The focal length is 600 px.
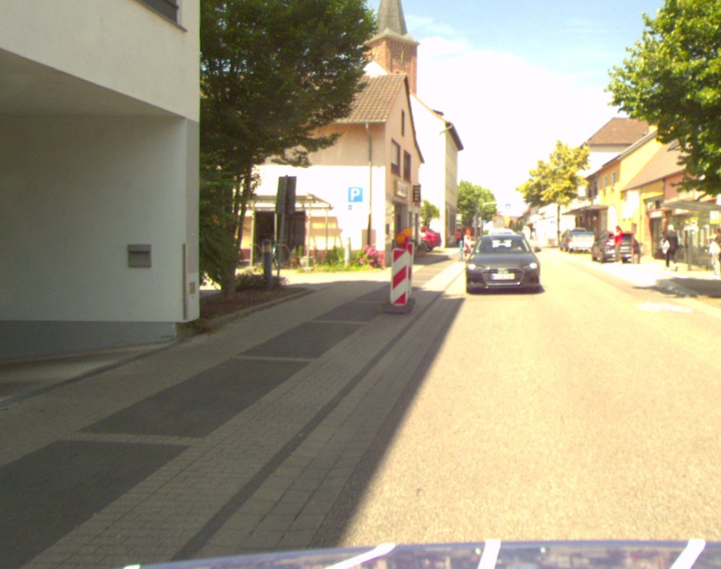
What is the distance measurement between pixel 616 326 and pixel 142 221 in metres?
7.42

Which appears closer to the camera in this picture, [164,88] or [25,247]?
[164,88]

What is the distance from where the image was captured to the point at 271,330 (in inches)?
402

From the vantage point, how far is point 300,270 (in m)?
22.7

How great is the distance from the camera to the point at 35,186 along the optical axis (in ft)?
29.6

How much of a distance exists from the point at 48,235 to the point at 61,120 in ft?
5.27

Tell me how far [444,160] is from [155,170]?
1592 inches

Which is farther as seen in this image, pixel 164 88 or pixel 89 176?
pixel 89 176

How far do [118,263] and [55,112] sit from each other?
2.06 metres

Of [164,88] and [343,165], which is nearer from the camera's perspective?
[164,88]

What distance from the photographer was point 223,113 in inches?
430

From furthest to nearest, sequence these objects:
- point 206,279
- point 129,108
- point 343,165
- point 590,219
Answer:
point 590,219
point 343,165
point 206,279
point 129,108

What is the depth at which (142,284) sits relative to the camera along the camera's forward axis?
914 centimetres

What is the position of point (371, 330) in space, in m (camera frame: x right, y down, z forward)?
(0.28, 0.73, 10.09)

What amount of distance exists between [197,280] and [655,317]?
319 inches

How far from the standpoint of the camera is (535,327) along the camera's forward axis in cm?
992

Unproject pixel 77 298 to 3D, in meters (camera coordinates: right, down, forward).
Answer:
(-3.55, 0.14, 9.02)

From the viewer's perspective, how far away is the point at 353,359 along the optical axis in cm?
805

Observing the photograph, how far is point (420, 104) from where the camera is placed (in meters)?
47.1

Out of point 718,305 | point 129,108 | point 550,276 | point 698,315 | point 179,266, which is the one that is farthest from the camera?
point 550,276

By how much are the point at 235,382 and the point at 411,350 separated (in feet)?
8.40

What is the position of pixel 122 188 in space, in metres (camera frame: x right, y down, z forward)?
(-2.99, -1.30, 8.78)

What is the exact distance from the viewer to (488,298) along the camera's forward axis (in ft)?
46.1
